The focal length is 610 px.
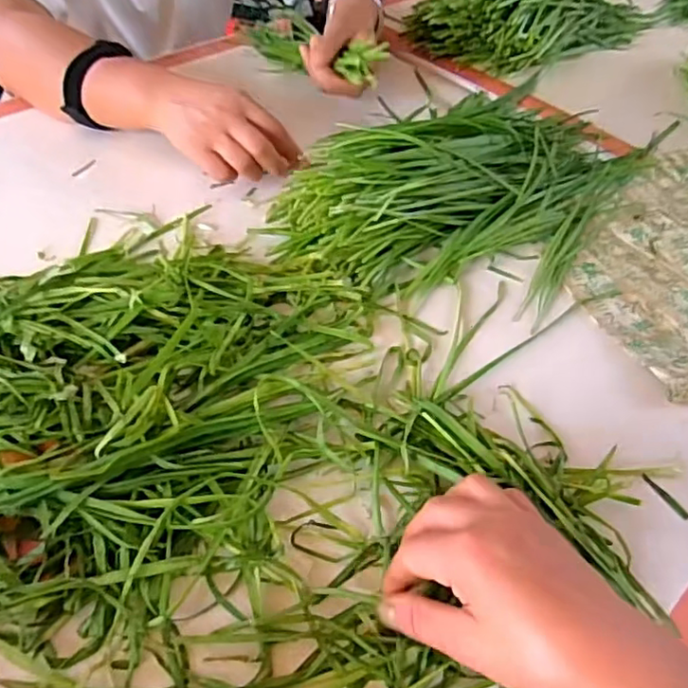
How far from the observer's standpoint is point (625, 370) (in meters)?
0.433

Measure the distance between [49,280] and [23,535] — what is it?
0.586ft

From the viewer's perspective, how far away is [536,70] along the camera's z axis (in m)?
0.738

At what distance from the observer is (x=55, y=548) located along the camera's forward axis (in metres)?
0.340

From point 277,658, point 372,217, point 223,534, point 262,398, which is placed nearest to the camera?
point 277,658

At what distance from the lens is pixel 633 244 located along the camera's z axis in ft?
1.737

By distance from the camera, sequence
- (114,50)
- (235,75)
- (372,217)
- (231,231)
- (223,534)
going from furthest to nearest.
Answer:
(235,75) > (114,50) > (231,231) > (372,217) > (223,534)

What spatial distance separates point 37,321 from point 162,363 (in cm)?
9.5

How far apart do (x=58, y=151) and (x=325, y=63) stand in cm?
27.3

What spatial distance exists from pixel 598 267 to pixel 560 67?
1.239ft

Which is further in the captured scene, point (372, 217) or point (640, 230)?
point (640, 230)

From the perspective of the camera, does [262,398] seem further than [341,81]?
No

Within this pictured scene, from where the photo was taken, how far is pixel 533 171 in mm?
549

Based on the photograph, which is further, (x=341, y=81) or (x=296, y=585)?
(x=341, y=81)

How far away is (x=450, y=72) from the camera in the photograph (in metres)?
0.726

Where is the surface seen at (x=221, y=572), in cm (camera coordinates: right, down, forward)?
(-6.8, 12.8, 33.7)

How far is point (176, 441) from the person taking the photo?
0.374 m

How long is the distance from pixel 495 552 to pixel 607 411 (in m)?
0.203

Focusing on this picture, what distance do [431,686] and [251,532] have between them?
130mm

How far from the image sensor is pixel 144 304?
0.431 meters

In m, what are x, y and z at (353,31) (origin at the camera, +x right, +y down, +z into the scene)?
(0.010, -0.319, 0.638)

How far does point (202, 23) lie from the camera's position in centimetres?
87.6

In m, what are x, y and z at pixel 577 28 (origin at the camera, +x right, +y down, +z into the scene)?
(0.299, -0.402, 0.779)
